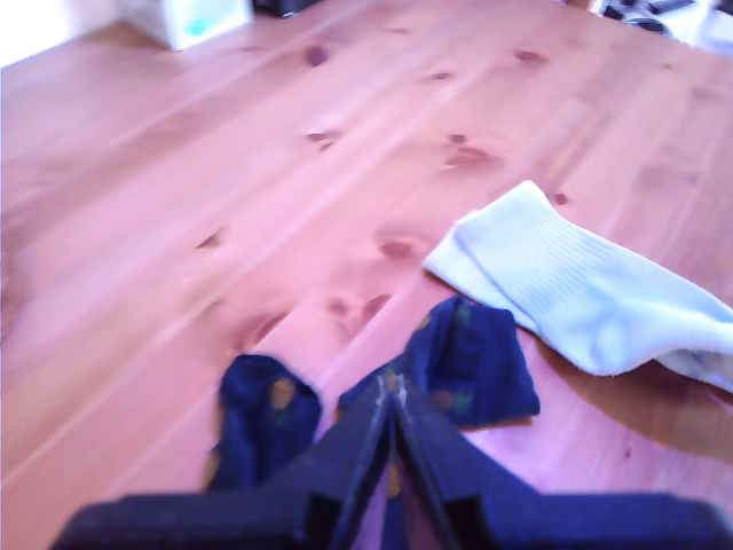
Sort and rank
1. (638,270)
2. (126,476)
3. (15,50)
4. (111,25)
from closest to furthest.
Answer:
1. (126,476)
2. (638,270)
3. (15,50)
4. (111,25)

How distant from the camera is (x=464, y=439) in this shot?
3.82 inches

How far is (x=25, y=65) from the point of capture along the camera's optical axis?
0.519 m

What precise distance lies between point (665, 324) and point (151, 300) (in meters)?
0.312

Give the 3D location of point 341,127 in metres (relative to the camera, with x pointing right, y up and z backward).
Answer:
(-0.030, 0.141, -0.477)

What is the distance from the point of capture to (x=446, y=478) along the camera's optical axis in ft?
0.273

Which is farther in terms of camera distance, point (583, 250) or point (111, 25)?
point (111, 25)

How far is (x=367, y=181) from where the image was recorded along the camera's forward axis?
0.432m

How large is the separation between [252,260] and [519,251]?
0.190 metres

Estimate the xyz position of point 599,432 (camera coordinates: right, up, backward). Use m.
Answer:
(0.130, -0.087, -0.301)

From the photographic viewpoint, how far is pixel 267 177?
430mm

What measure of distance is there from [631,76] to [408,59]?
23.8 cm

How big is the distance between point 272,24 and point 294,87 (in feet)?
0.434

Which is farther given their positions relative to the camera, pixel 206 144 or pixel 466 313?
pixel 206 144

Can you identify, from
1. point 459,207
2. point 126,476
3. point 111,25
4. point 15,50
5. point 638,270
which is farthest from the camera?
point 111,25

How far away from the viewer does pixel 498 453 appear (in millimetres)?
291

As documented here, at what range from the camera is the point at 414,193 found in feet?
1.394

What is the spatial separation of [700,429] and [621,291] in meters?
0.092

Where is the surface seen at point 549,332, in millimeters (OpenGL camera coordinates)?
(110, -32, -327)

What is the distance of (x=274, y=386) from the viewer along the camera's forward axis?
0.925 feet

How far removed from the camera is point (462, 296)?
0.359 metres

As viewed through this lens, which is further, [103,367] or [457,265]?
[457,265]

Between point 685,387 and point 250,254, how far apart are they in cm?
29.9
